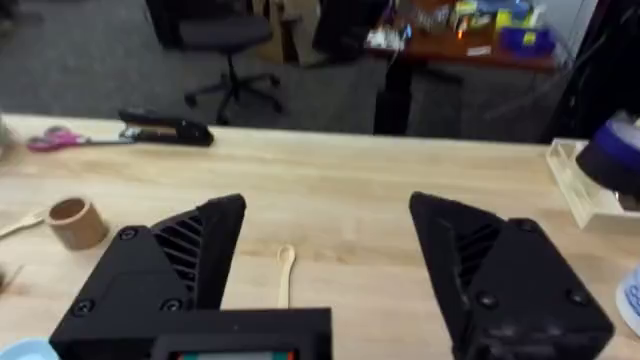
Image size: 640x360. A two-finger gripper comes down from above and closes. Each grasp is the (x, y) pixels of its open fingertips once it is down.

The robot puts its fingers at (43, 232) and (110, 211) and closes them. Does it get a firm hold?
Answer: Yes

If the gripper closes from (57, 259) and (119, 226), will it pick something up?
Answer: No

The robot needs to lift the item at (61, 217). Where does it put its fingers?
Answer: [[46, 239], [105, 209]]

